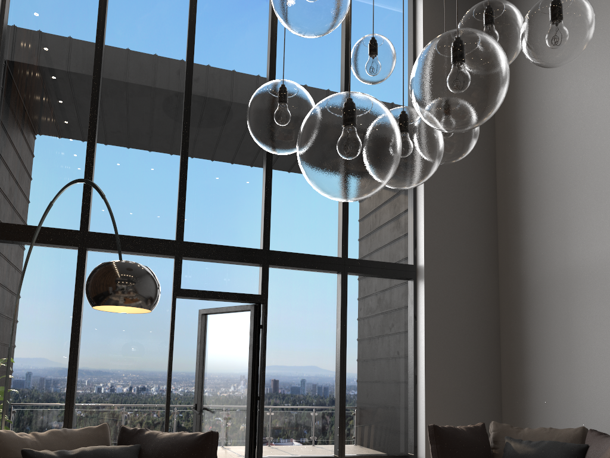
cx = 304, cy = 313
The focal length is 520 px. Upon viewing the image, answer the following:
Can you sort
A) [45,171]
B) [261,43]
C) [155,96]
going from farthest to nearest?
1. [261,43]
2. [155,96]
3. [45,171]

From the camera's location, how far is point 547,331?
5.16m

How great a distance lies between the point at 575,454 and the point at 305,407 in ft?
8.10

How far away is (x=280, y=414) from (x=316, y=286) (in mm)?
1373

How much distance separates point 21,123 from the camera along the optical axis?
15.8ft

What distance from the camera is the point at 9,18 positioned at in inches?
193

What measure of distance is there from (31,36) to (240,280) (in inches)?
119

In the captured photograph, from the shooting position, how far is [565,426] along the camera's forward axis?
486 centimetres

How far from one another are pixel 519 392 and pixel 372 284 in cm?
192

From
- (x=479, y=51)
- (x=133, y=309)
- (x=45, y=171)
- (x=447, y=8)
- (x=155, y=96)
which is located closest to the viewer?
(x=479, y=51)

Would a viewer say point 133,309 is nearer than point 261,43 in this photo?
Yes

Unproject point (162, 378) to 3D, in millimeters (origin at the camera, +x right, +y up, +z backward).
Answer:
(-1348, -614, -4927)

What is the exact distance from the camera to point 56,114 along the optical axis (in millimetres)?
4916

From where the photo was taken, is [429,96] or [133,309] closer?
[429,96]

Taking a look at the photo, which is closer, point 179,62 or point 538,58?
point 538,58

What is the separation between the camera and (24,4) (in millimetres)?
4945

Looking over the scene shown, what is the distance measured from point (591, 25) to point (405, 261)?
4538 mm

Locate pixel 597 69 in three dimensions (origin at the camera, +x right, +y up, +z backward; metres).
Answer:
(2.67, 2.24, -4.77)

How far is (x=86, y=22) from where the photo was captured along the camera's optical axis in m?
5.10

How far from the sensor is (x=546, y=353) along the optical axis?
5145mm

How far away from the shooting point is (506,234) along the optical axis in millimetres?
5838

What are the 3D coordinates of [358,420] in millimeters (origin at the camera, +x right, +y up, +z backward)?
(560, -1120, -5476)

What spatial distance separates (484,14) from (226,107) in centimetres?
423
